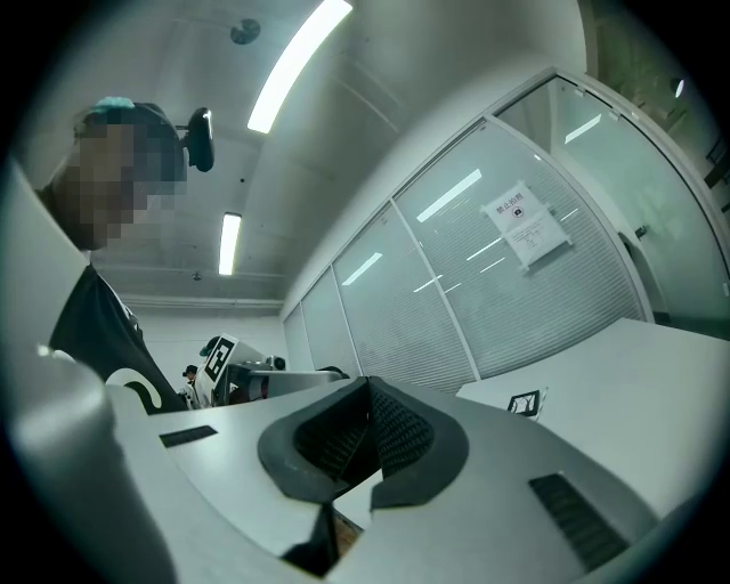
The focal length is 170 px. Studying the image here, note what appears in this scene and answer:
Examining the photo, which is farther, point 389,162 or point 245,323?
point 245,323

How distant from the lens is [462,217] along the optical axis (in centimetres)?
104.4

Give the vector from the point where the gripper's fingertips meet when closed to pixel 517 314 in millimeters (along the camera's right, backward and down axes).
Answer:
(866, -699, 69)

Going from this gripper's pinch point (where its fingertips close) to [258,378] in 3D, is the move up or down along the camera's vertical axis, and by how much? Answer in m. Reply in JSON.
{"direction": "down", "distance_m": 0.040}

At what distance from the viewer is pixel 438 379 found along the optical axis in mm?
1113

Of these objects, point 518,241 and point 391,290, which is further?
point 391,290

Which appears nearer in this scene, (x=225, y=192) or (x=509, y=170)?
(x=509, y=170)

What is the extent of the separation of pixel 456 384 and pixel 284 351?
3163 millimetres

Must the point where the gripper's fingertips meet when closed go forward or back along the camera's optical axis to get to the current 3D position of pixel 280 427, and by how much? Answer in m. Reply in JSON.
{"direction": "back", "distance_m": 0.053}

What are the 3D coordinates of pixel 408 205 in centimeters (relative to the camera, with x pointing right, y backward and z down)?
(35.2, -136.0, -74.3)

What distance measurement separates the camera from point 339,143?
6.025 feet

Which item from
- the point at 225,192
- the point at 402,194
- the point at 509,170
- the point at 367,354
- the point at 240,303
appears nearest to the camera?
the point at 509,170

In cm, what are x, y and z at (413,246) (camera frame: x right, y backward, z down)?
(36.4, -131.9, -36.5)

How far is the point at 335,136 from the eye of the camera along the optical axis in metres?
1.75

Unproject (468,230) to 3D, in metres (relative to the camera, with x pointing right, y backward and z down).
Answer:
(0.669, -1.019, -0.413)

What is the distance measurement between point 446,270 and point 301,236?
2.54m

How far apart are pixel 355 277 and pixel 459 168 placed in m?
1.36

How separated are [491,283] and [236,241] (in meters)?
2.60

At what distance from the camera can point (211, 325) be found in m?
2.62

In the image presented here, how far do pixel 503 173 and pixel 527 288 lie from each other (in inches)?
29.54

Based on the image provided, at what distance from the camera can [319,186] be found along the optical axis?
232.1 cm

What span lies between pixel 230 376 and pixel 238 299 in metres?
3.61

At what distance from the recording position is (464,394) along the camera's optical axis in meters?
0.81

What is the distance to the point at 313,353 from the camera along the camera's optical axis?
2.41 meters

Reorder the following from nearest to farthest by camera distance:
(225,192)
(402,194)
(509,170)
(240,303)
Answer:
(509,170) → (402,194) → (225,192) → (240,303)

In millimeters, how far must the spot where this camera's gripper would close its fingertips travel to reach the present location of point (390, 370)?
1467

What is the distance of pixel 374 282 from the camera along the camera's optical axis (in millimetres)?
1603
